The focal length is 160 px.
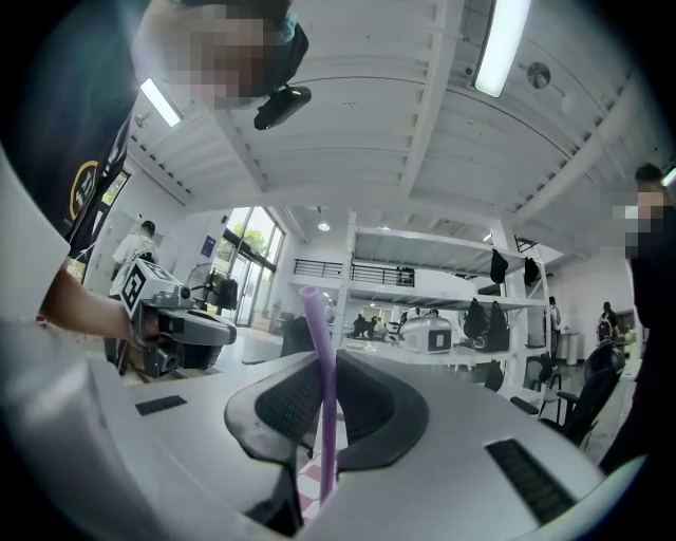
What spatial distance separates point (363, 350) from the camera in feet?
3.032

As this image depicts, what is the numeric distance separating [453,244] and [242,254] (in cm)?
524.9

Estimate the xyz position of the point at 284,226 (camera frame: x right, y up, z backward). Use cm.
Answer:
(-227.3, 184.8, -654.8)

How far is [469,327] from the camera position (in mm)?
857

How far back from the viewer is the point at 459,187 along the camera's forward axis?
164.3 centimetres

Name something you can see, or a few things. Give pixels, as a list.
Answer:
- purple straw (318, 328)

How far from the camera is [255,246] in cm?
512.9

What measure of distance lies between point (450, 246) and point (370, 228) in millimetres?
670

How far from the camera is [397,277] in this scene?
6.455m

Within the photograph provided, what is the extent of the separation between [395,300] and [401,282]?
5.330 meters

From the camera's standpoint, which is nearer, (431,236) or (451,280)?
(431,236)

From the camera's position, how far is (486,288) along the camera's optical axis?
3677 mm

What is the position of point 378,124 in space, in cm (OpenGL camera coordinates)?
(38.7, 137.7, -117.9)

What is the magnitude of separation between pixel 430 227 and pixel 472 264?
212.82 inches

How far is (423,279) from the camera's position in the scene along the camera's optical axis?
568.4cm

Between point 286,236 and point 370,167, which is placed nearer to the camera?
point 370,167

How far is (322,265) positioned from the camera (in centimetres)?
668.4

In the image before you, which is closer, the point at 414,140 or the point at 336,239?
the point at 414,140
